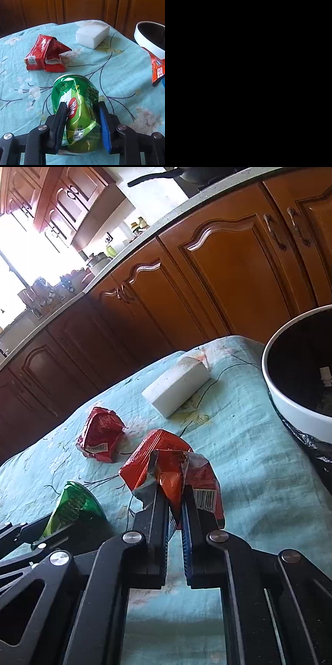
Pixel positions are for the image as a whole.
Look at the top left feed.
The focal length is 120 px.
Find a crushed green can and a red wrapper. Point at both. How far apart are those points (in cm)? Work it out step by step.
Crushed green can: pixel (76, 97), depth ≈ 11.0 cm
Red wrapper: pixel (46, 56), depth ≈ 19.4 cm
Gap in the image plane ≈ 7.4 cm
Depth gap = 19.4 − 11.0 = 8.4 cm
Distance = √(gap in the image plane² + depth gap²) = √(7.4² + 8.4²) = 11.2 cm
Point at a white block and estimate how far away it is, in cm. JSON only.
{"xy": [92, 35], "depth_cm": 23.5}
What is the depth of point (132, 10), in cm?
60.9
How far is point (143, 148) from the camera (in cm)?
6.2
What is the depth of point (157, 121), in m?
0.137
